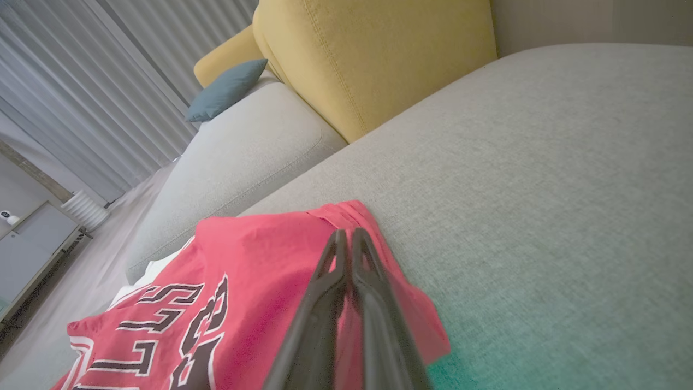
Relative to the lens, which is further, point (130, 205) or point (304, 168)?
point (130, 205)

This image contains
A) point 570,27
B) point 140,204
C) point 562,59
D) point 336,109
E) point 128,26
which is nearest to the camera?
point 562,59

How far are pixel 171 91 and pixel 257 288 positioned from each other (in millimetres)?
3752

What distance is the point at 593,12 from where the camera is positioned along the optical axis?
1.138ft

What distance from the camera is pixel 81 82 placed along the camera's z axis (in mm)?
2849

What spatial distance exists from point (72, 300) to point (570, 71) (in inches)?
95.59

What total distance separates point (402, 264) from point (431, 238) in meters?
0.026

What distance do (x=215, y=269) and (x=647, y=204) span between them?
291mm

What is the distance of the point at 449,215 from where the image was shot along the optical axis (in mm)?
183

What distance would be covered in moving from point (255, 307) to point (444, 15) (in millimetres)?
491

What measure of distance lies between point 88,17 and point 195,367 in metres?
3.992

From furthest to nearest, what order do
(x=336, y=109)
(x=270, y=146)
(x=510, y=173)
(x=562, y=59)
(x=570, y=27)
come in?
(x=270, y=146)
(x=336, y=109)
(x=570, y=27)
(x=562, y=59)
(x=510, y=173)

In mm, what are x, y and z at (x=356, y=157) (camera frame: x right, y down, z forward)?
(12, -44, 325)

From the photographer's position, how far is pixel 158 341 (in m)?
0.200

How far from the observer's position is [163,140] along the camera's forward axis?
330.4cm

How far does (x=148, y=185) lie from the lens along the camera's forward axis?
2.978m

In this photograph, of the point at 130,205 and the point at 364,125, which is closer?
the point at 364,125

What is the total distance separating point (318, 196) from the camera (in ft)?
0.933

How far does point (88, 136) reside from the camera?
306.1cm

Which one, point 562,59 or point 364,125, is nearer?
point 562,59

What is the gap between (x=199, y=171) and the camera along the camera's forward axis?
68.5 cm

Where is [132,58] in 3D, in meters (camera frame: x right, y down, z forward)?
(-2.275, -1.454, 2.897)

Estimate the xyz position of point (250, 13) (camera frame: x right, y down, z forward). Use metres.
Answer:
(-1.045, -1.972, 3.037)
